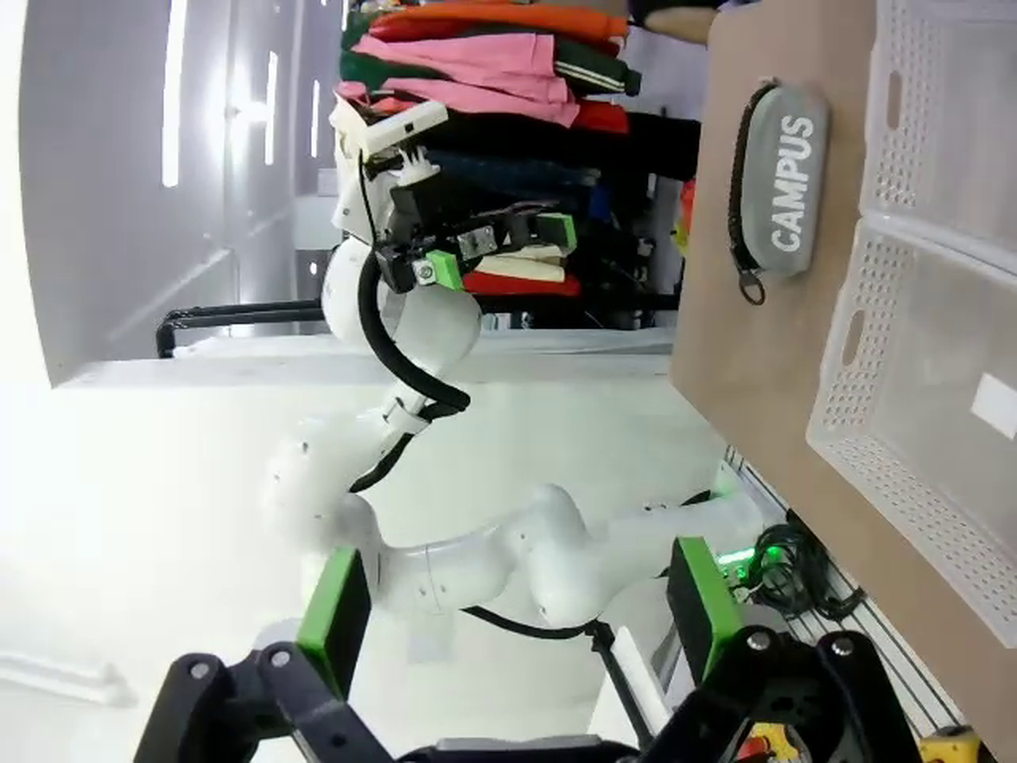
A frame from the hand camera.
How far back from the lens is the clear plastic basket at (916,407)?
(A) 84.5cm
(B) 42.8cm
B
